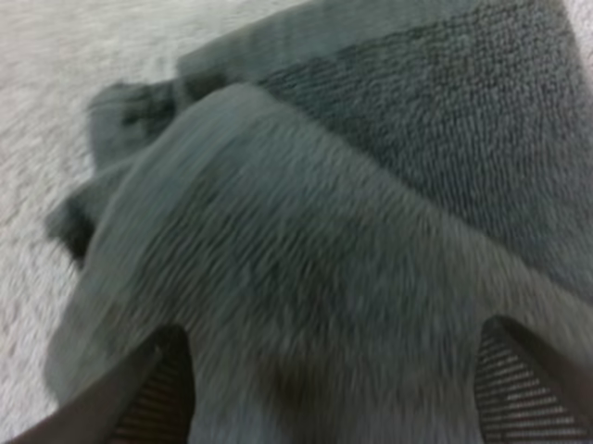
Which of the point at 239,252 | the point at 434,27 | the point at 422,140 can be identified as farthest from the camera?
the point at 434,27

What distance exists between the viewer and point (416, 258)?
116 millimetres

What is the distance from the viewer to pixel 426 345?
0.11 metres

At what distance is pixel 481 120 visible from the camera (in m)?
0.17

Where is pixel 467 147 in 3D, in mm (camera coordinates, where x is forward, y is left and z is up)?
(147, -41, 22)

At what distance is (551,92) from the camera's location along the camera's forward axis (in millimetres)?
169

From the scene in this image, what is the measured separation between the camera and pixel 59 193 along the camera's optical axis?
0.18m

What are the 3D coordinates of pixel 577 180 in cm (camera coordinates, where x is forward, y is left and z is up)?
(17.0, -8.0, 1.5)

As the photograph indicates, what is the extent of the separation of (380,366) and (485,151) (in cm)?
7.8

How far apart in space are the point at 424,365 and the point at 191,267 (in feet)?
0.17

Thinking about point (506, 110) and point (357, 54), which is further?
point (506, 110)

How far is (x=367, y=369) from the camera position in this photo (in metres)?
0.11

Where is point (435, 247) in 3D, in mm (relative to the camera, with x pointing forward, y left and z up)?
(118, -27, -3)

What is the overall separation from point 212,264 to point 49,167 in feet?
0.33

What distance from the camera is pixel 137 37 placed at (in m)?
0.18

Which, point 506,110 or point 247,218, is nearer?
point 247,218

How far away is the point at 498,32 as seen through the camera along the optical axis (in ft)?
0.55

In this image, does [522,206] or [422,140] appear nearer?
[422,140]

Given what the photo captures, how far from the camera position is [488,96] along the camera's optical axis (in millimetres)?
169

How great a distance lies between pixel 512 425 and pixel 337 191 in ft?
0.18

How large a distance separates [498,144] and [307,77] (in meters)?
0.07

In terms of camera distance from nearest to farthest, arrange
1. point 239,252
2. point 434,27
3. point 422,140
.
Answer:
1. point 239,252
2. point 422,140
3. point 434,27

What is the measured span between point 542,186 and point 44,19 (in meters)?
0.16
